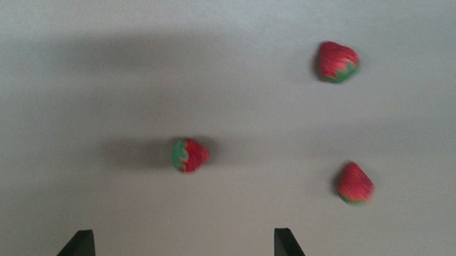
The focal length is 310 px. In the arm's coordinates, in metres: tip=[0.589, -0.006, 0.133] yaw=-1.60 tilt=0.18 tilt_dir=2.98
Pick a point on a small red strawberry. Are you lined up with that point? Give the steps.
Small red strawberry: at (339, 62)
Where the gripper would land: (194, 148)
Gap right in the picture ≈ 0.122 m
Gap up in the picture ≈ 0.078 m
Picture right, in the arm's axes = (cos(yaw), sin(yaw)) = (cos(-1.60), sin(-1.60)) = (-0.029, -1.000)
Picture up, in the arm's axes = (-sin(yaw), cos(yaw)) = (1.000, -0.029)
Move = gap right × picture right + gap up × picture up = 0.122 × (-0.029, -1.000) + 0.078 × (1.000, -0.029) = (0.074, -0.124) m
Goal = tip + move = (0.589, -0.006) + (0.074, -0.124) = (0.663, -0.130) m
Distance to move = √(0.074² + (-0.124)²) = 0.144 m
Lined up (within 0.02 m)? 0.144 ≥ 0.02, so no
